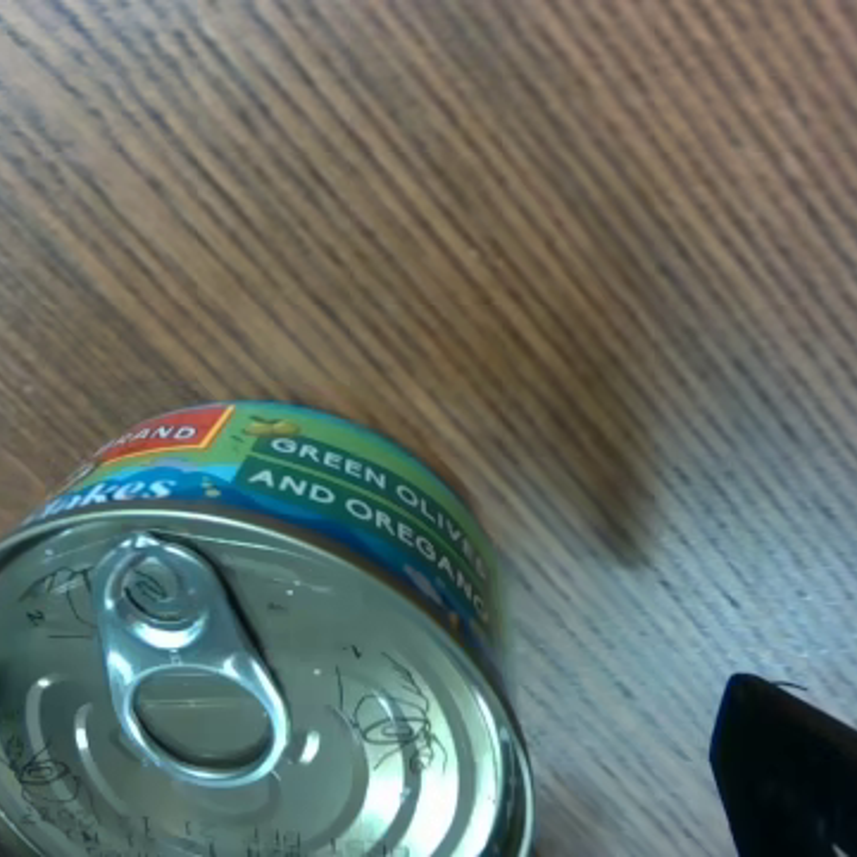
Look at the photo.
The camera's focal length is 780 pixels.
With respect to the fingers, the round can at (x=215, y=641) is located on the left.
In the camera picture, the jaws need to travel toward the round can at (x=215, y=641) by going up.
